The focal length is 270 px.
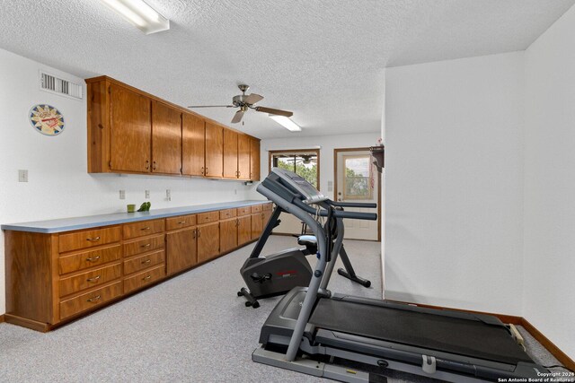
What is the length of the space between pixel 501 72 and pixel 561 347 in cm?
229

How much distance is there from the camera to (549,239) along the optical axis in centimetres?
206

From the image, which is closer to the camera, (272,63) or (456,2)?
(456,2)

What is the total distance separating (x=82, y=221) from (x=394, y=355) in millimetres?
3001

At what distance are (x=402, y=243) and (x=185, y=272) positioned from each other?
117 inches

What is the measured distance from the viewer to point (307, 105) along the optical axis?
4.02 meters

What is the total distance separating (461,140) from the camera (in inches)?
100.0

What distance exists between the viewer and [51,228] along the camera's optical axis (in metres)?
2.23

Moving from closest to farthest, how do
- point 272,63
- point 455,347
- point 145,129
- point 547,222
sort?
1. point 455,347
2. point 547,222
3. point 272,63
4. point 145,129

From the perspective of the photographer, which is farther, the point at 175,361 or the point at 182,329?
the point at 182,329

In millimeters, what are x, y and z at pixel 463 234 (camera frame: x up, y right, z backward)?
(-414, 1688, -2549)

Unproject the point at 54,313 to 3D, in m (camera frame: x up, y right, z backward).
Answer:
(-1.05, -2.00, -2.27)

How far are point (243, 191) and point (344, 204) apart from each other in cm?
473

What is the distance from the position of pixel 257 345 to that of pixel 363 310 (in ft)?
2.98

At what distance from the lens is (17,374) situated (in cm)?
176

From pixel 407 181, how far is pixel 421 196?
0.20 meters

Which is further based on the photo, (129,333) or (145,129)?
(145,129)

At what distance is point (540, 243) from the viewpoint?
2.18 metres

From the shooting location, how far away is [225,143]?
5.38m

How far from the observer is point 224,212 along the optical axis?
4738mm

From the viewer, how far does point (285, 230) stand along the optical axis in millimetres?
6750

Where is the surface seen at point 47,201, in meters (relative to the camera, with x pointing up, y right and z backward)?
(-0.10, -2.48, -2.74)

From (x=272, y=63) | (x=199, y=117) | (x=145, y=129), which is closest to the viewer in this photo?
(x=272, y=63)
